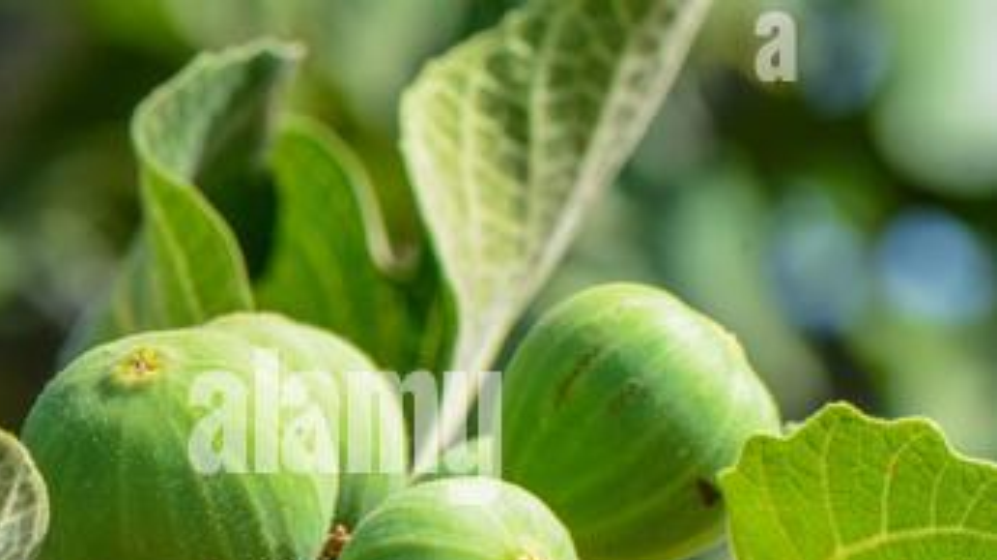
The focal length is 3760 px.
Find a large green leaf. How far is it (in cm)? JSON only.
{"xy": [186, 181], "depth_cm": 54.9}
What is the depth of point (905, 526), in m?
0.461
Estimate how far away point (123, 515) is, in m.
0.430
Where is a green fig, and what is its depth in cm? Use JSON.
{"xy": [630, 422], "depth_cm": 46.0}
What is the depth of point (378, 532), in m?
0.435
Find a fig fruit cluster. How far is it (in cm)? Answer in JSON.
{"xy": [395, 541], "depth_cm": 43.2}
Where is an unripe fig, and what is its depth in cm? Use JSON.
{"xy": [175, 488], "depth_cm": 42.9}
